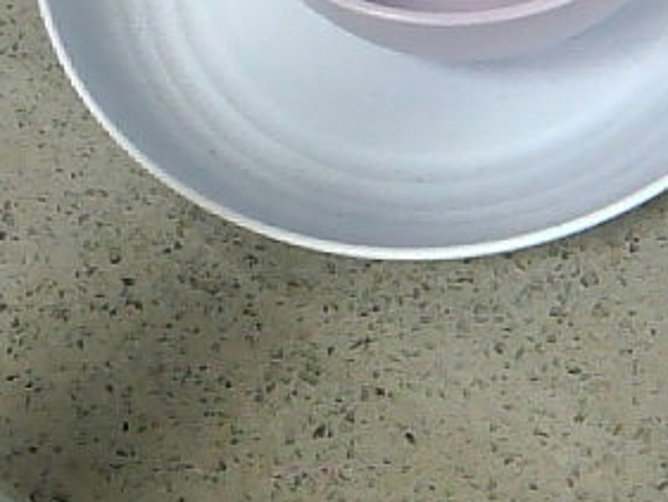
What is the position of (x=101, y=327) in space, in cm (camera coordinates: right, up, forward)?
(-6.0, -2.0, 31.2)

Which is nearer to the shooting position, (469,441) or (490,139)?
(469,441)

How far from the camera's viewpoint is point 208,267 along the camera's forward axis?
31.1 cm

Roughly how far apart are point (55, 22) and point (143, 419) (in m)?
0.10

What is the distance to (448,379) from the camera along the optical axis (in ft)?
0.94

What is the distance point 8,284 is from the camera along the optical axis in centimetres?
32.3

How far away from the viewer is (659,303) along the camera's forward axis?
0.28 metres

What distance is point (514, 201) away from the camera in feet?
0.95

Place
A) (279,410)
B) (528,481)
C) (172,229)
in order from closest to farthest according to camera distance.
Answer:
(528,481) < (279,410) < (172,229)

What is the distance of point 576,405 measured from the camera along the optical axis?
0.28 m

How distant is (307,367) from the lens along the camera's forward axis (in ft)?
0.97

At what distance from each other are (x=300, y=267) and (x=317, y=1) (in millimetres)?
70

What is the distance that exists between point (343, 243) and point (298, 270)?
31 mm

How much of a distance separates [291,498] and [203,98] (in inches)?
4.28

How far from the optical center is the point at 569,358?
11.03 inches

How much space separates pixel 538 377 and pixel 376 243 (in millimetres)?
51

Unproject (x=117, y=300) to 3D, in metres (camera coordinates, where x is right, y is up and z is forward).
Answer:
(-0.056, -0.013, 0.313)

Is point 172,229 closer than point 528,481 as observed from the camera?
No

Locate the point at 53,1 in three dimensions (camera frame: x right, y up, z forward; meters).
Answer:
(-0.072, 0.065, 0.317)

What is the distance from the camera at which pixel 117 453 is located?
298mm

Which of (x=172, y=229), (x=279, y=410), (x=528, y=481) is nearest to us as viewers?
(x=528, y=481)

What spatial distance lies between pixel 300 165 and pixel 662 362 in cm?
10.4

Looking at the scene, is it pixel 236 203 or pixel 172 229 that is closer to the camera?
pixel 236 203
